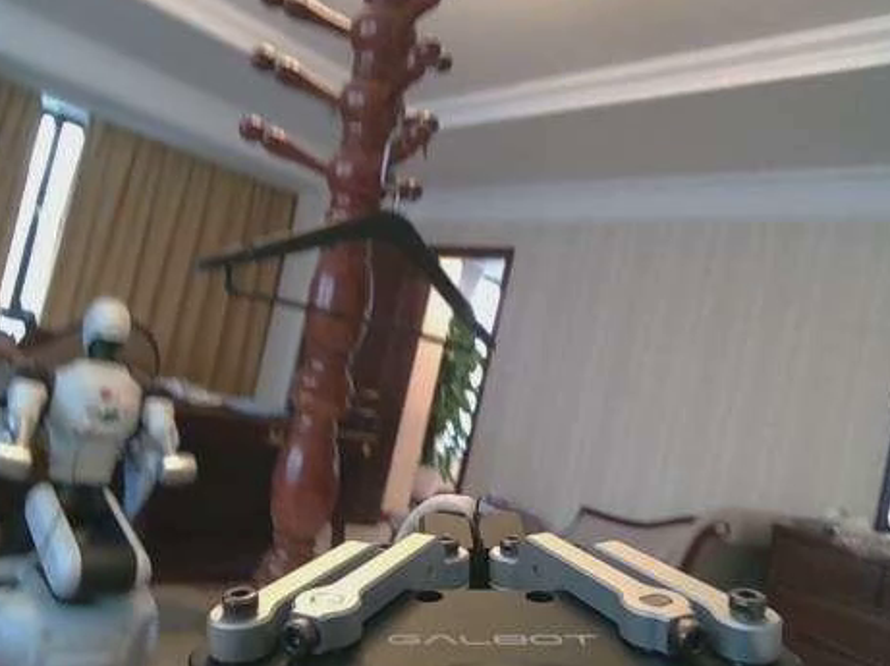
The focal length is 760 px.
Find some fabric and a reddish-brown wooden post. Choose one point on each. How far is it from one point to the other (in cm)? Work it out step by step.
Fabric: pixel (153, 209), depth ≈ 472.1 cm
Reddish-brown wooden post: pixel (389, 55), depth ≈ 95.4 cm
Difference across the image ≈ 175.1 cm
Depth difference = 472.1 - 95.4 = 376.7 cm
Distance = √(difference across the image² + depth difference²) = √(175.1² + 376.7²) = 415.4 cm
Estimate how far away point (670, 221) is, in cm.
407.1
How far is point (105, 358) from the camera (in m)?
2.556
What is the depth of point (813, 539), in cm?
280.9
